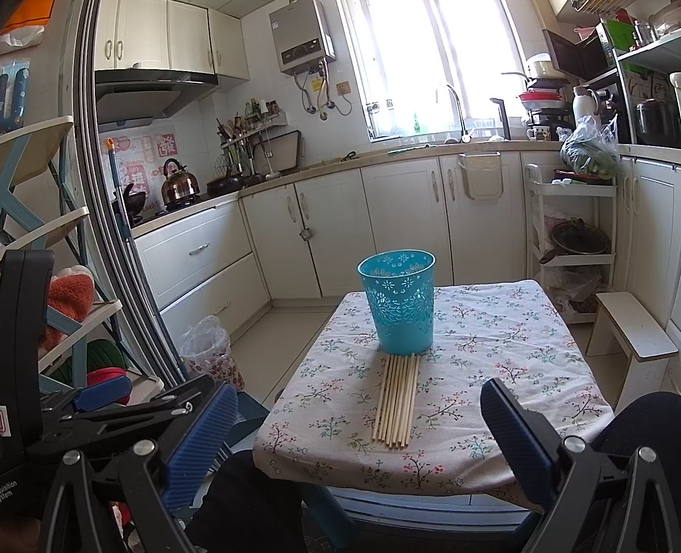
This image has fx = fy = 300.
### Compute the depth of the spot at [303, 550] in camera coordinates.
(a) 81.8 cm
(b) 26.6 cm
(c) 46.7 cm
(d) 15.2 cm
(b) 26.6 cm

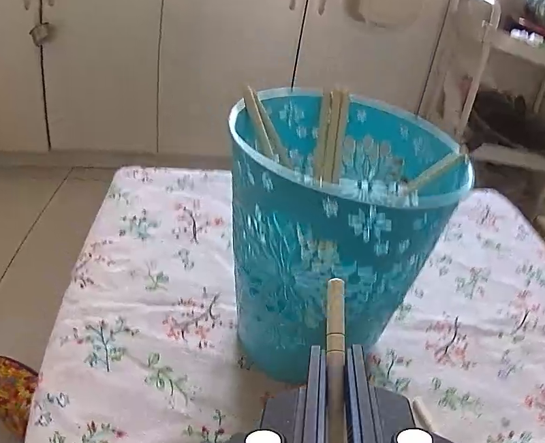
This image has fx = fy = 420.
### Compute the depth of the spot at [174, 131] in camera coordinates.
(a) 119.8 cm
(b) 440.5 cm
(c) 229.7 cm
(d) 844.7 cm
(a) 119.8 cm

